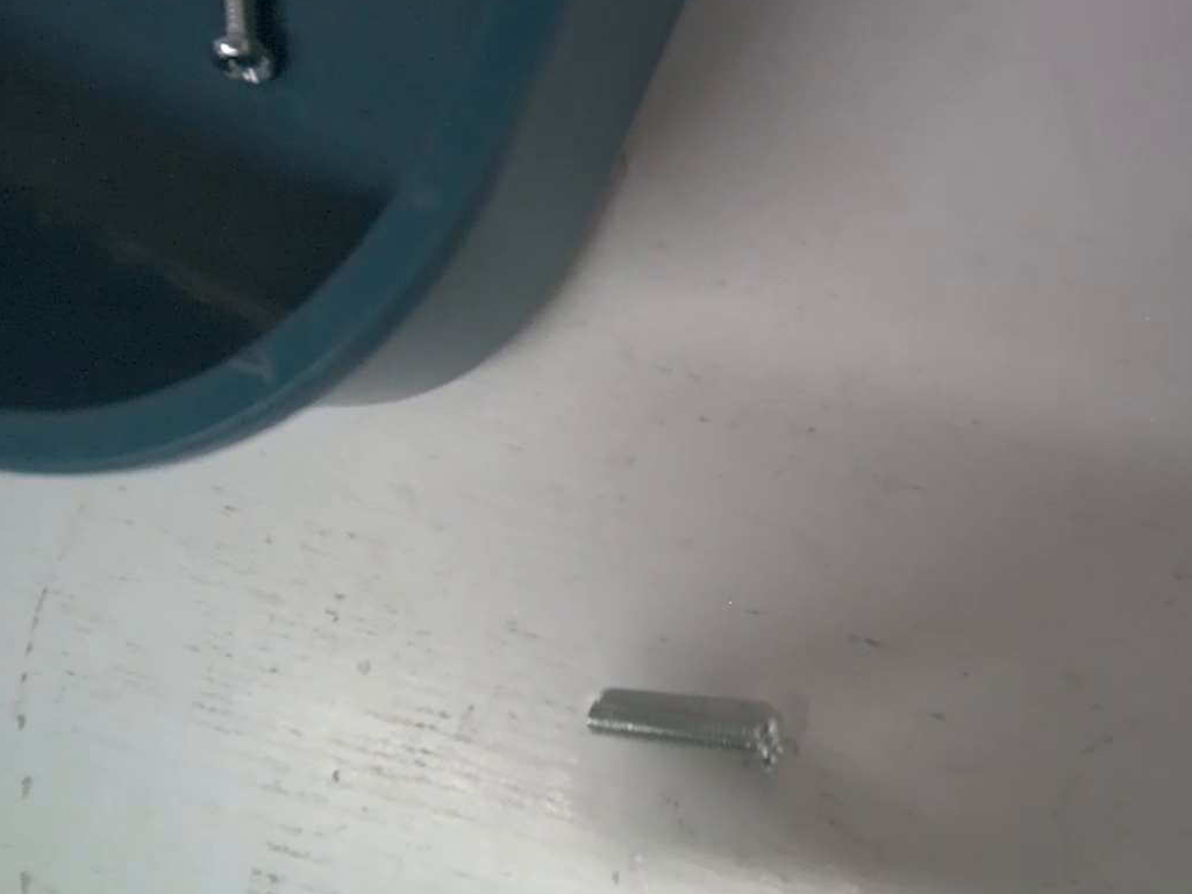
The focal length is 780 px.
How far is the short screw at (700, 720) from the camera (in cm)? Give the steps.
Actual size ≈ 3.5 cm
Endpoints: (595, 698), (793, 741)
Size in the image = √((793 − 595)² + (741 − 698)²) = 203 px
Distance from the camera = focal length × actual size ÷ size in the image = 780 × 3.5 ÷ 203 = 13.4 cm
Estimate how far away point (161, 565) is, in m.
0.147
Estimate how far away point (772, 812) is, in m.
0.137
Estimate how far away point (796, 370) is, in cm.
13.1
